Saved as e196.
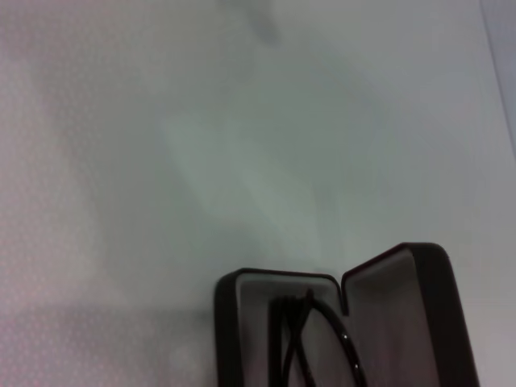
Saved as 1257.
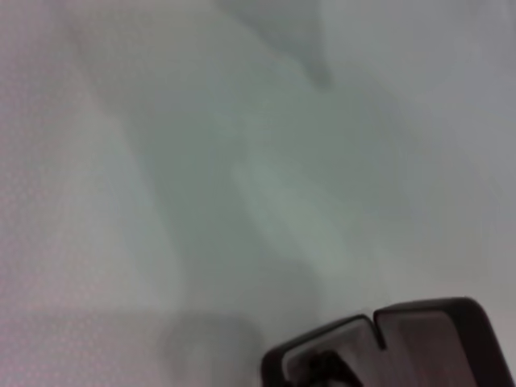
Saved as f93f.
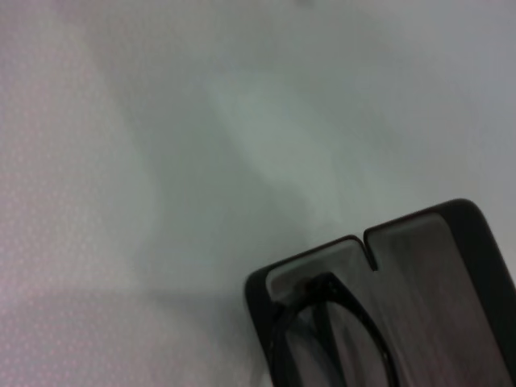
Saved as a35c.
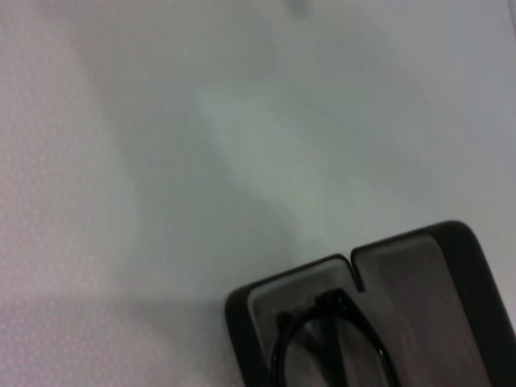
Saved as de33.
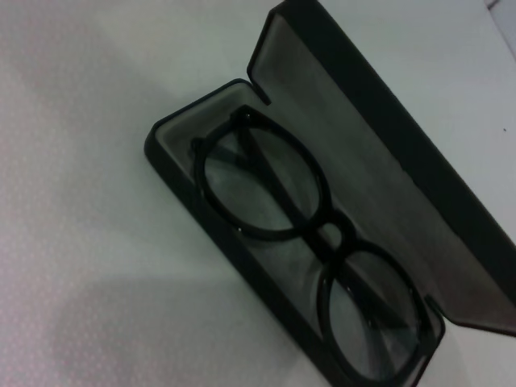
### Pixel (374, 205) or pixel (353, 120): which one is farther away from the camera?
pixel (374, 205)

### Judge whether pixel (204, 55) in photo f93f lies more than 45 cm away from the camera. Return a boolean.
false

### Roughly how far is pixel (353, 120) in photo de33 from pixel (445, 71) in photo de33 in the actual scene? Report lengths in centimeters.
about 19.8 cm

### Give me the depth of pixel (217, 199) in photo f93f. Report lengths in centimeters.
about 20.3 cm

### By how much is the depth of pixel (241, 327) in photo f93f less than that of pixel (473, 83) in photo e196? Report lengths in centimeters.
25.8 cm

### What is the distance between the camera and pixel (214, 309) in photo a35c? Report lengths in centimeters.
about 18.4 cm

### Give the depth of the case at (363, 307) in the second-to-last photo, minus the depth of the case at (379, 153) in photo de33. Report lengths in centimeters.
2.7 cm

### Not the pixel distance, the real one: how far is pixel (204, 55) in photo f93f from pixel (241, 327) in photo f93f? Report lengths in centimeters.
about 12.2 cm

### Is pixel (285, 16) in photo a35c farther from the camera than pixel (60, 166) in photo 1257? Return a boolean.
true

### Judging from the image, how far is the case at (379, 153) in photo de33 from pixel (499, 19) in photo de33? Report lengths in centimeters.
about 31.6 cm

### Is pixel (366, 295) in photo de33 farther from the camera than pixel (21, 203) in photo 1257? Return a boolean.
true

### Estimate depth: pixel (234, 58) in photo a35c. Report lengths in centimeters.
about 23.3 cm

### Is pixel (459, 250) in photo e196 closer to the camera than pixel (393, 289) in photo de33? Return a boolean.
false

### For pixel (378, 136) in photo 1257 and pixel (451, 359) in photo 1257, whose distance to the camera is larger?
pixel (378, 136) in photo 1257

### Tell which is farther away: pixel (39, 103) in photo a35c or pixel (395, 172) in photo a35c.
pixel (395, 172) in photo a35c

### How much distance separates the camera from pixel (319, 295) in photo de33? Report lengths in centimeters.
about 20.9 cm

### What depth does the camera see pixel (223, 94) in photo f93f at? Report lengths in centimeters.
about 22.4 cm

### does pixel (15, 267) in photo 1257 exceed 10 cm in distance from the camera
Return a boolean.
true

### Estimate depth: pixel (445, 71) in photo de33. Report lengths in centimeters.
about 34.5 cm

